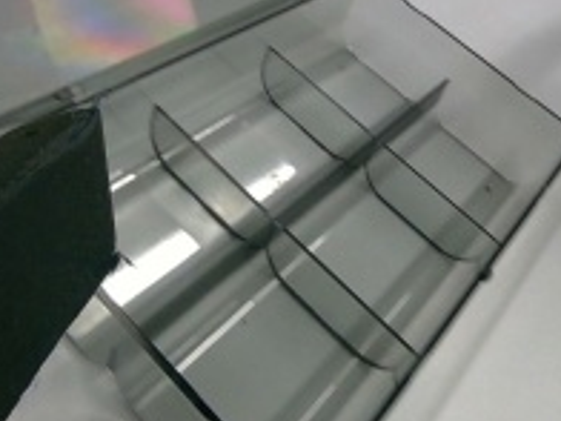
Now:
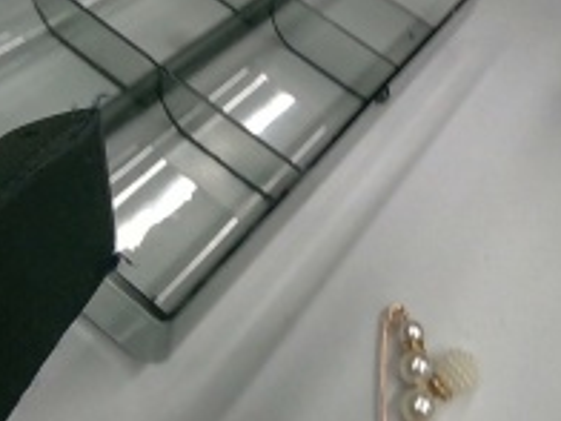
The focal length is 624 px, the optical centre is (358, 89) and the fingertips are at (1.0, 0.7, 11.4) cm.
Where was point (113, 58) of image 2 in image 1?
[219, 197]
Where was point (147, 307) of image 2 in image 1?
out of view
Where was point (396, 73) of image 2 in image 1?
[501, 248]
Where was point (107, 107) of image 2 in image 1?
[215, 251]
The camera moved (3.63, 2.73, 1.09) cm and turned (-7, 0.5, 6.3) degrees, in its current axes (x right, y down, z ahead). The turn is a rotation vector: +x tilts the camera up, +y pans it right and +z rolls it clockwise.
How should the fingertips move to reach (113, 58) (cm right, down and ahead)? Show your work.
In image 1: (219, 197)
Lens distortion: small
Corrected for the turn = (219, 197) rotated by (7, -0.5, -6.3) degrees = (224, 135)
Shift in x = 224 - 113 = 111 px
Pixels from centre = 224 - 358 = -134 px
Depth = (focal length * move right - pixels from centre * move ahead) / shift = (624 * 3.63 - (-134) * 1.09) / 111 = (2265.12 - (-146.06)) / 111 = 2411.18 / 111 = 21.7 cm
Right of the camera = (x - centre x) * depth / focal length = (113 - 358) * 21.7 / 624 = -8.5 cm
Down from the camera = (y - centre y) * depth / focal length = (58 - 89) * 21.7 / 624 = -1.1 cm
From the fingertips = (right, down, depth) - fingertips = (-8.5, -1.1, 21.7) - (1.0, 0.7, 11.4) = (-9.5, -1.8, 10.3) cm
Between the fingers? no
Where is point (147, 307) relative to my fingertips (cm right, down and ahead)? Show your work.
In image 1: out of view, so can't triangulate
Depth by eye ≈ 12.9 cm
Right of the camera = (x - centre x) * depth / focal length = (147 - 358) * 12.9 / 624 = -4.4 cm
Down from the camera = (y - centre y) * depth / focal length = (307 - 89) * 12.9 / 624 = 4.5 cm
From the fingertips = (right, down, depth) - fingertips = (-4.4, 4.5, 12.9) - (1.0, 0.7, 11.4) = (-5.4, 3.8, 1.5) cm
Between the fingers? no
